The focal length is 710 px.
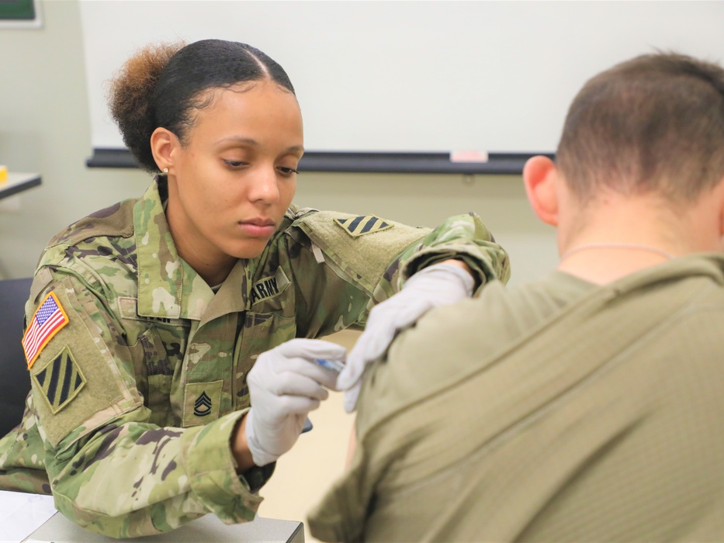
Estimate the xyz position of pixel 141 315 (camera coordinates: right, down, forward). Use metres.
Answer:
(-0.38, 0.08, 1.23)

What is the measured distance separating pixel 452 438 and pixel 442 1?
7.66 feet

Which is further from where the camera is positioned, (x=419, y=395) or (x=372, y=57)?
(x=372, y=57)

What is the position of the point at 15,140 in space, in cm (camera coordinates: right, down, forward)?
(-161, -61, 330)

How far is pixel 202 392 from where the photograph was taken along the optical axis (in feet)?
4.34

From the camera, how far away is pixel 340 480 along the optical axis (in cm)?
66

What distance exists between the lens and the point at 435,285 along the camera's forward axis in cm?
96

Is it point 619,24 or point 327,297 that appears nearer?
point 327,297

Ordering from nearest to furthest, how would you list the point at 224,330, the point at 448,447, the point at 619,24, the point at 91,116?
the point at 448,447
the point at 224,330
the point at 619,24
the point at 91,116

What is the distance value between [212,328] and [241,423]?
1.18 ft

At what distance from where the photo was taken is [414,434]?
24.7 inches

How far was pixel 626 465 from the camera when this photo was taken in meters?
0.60

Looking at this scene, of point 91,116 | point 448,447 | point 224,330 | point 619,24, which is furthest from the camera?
point 91,116

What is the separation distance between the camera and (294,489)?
6.97 ft

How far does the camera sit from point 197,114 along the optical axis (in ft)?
3.98

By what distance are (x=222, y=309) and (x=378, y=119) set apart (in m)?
1.68

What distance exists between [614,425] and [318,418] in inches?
80.2

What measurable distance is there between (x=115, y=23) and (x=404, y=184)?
4.49 ft

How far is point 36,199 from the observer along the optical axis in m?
3.38

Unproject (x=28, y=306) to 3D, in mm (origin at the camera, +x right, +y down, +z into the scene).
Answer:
(-564, 58, 1200)

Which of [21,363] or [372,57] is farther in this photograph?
[372,57]

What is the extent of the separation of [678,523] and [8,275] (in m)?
3.43

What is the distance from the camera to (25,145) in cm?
330
